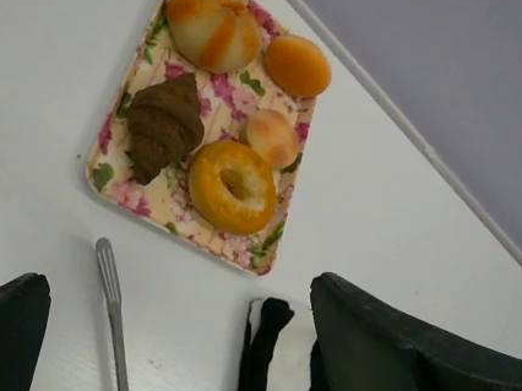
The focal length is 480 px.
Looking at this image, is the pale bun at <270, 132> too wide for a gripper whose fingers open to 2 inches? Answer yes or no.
yes
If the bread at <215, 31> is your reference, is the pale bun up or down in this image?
down
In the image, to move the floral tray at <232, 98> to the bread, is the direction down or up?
up
